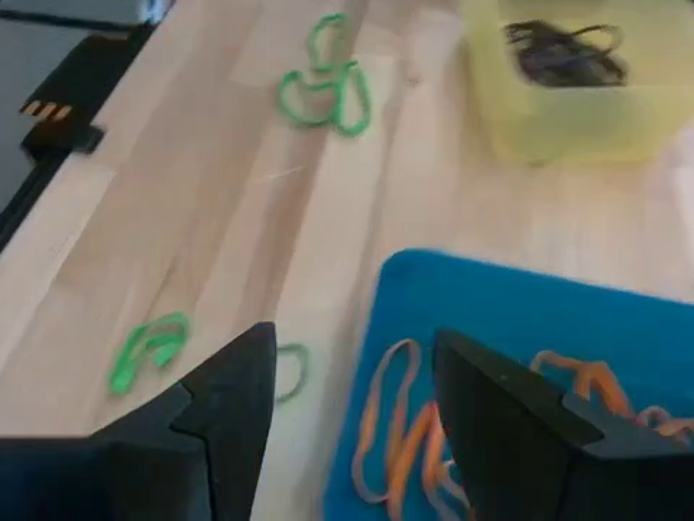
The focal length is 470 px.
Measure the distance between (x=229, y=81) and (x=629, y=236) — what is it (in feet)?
1.011

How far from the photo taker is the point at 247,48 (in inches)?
15.74

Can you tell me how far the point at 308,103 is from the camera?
0.361 metres

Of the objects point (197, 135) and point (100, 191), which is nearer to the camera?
point (100, 191)

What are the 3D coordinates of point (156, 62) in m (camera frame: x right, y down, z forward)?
(-0.163, -0.169, 0.390)

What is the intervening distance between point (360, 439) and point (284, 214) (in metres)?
0.146

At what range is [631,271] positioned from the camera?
284 millimetres

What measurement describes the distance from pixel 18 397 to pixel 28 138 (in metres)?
0.205

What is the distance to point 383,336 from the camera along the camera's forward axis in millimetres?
248

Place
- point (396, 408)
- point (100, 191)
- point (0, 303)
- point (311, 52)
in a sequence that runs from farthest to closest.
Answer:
point (311, 52)
point (100, 191)
point (0, 303)
point (396, 408)

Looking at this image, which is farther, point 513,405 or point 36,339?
point 36,339

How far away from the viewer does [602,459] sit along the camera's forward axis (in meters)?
0.057

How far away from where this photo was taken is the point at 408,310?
23.3 cm

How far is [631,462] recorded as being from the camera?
52 millimetres

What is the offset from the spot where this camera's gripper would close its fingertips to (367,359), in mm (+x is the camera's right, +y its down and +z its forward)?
(8, 33, 140)

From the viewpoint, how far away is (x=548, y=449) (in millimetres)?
66

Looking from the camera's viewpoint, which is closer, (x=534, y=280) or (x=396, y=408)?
(x=534, y=280)

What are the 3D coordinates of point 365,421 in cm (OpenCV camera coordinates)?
(0.8, 7.9, 23.2)

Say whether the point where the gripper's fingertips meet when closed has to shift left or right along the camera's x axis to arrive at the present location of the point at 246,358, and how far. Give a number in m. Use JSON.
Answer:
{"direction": "left", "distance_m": 0.021}

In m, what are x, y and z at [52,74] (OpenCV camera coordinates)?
(-0.250, -0.158, 0.379)

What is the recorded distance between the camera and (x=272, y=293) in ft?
0.894

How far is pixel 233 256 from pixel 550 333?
17.9 cm

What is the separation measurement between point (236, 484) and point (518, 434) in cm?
4.5

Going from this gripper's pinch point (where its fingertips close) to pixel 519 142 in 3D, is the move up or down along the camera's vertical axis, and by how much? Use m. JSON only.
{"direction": "up", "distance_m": 0.096}

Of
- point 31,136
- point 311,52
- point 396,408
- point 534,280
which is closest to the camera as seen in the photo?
point 534,280

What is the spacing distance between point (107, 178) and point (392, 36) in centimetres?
26.3

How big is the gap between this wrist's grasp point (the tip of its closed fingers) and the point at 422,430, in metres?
0.139
